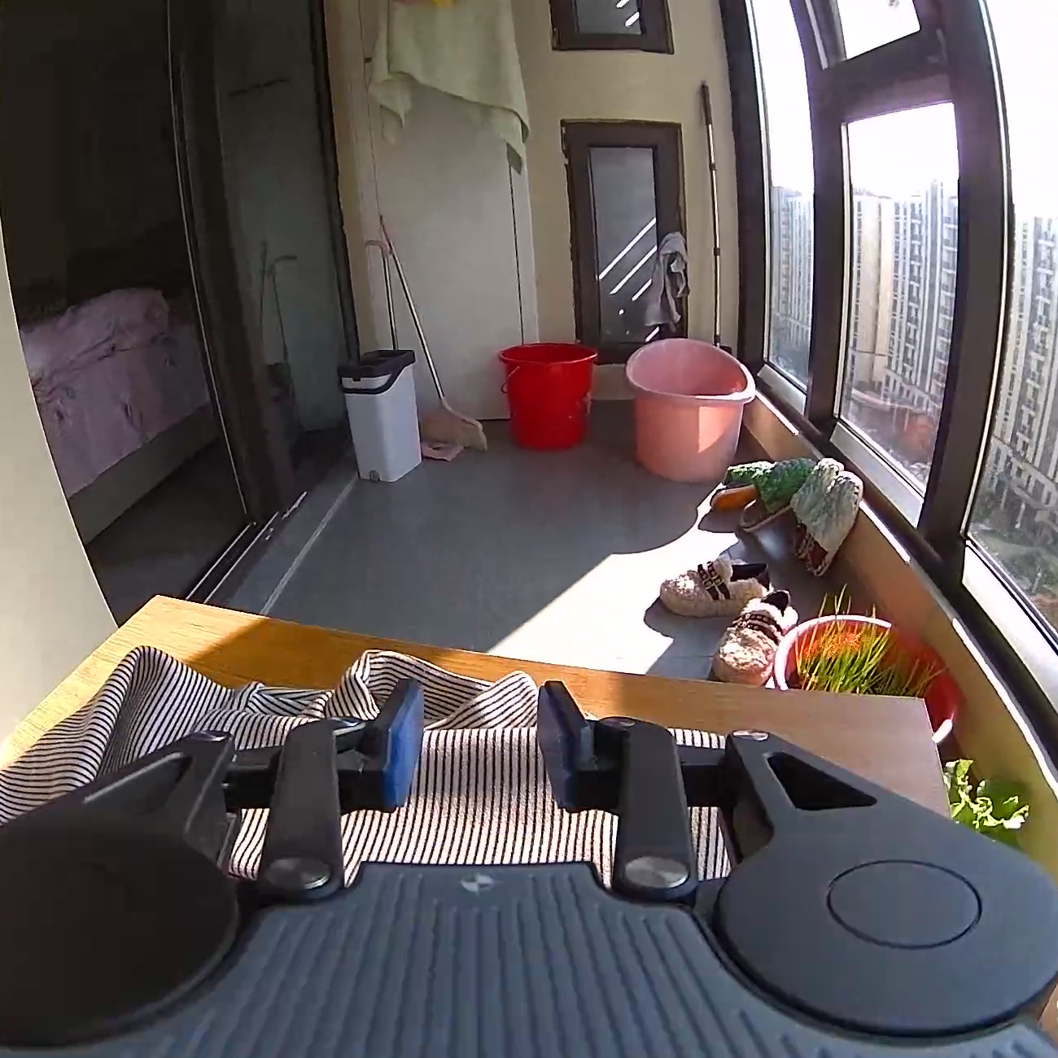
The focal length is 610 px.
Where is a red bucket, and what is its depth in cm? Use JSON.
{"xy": [548, 391], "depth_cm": 199.6}
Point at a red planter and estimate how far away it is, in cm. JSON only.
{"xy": [869, 660], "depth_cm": 87.1}
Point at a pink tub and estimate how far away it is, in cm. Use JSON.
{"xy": [686, 408], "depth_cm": 169.1}
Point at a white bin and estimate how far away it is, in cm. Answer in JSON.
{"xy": [381, 412], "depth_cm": 185.9}
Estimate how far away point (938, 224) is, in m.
0.837
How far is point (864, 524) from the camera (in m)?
1.147
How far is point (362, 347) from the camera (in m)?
2.291
